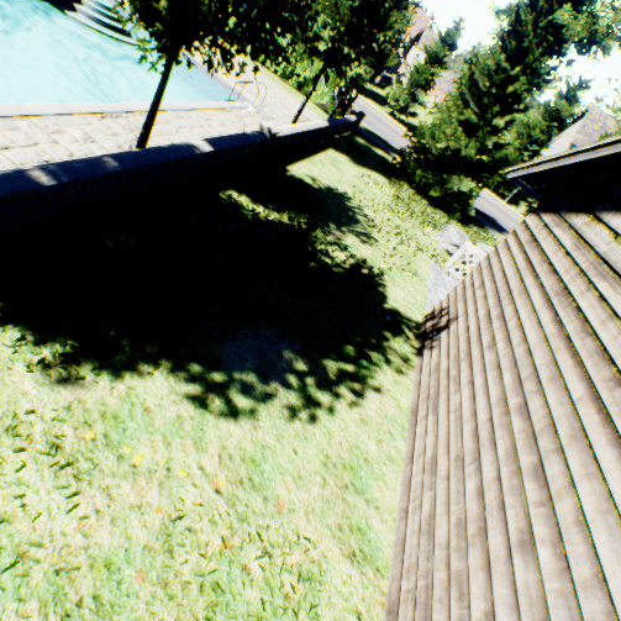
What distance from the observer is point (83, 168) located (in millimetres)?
4989

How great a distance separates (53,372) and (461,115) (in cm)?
1769

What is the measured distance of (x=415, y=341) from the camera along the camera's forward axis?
8450 mm

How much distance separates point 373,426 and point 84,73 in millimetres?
14168

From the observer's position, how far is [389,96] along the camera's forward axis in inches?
1358

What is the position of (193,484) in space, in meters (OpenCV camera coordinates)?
(-1.15, 1.69, 4.00)

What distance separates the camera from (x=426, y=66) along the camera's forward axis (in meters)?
32.5

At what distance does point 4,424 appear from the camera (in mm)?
3453

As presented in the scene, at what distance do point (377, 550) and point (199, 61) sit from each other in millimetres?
16484

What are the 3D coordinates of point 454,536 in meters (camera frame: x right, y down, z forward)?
(1.39, 2.16, 4.00)

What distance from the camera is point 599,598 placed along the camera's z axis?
258 centimetres

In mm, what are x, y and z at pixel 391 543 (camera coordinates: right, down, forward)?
(941, 2678, 4801)

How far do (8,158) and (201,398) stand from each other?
4.57 m

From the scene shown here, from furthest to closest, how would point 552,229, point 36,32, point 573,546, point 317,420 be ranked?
1. point 36,32
2. point 552,229
3. point 317,420
4. point 573,546

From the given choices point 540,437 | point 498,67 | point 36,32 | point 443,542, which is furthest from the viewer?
point 498,67

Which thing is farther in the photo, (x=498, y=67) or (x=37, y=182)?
(x=498, y=67)

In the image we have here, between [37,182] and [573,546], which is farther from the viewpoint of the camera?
[37,182]

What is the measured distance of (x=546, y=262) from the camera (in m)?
5.78

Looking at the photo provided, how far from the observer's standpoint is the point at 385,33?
1203 centimetres

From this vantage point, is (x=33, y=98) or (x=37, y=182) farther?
(x=33, y=98)

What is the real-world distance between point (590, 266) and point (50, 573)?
6083 mm

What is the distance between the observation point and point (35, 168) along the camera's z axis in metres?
4.50

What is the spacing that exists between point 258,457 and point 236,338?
1694 millimetres
